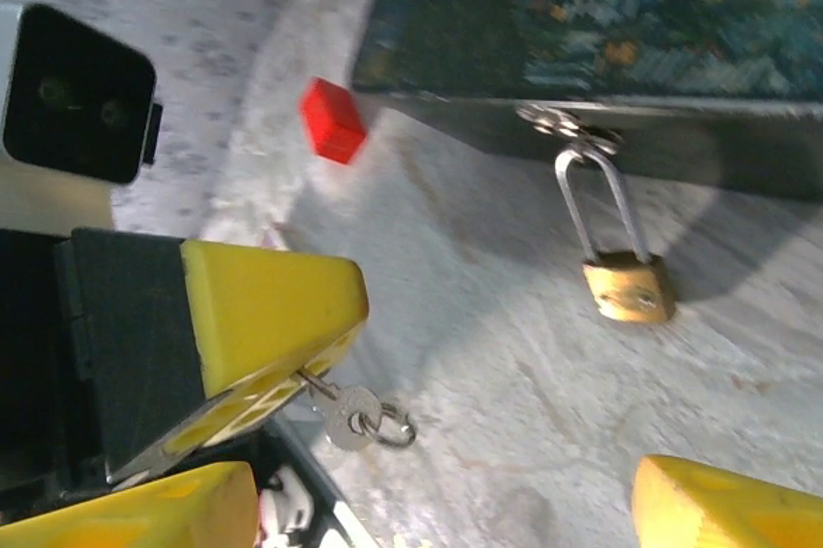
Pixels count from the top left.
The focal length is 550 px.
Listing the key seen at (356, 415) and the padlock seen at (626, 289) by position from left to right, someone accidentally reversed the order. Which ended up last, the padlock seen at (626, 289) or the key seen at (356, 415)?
The key.
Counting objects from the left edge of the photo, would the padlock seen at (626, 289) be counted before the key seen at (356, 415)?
No.
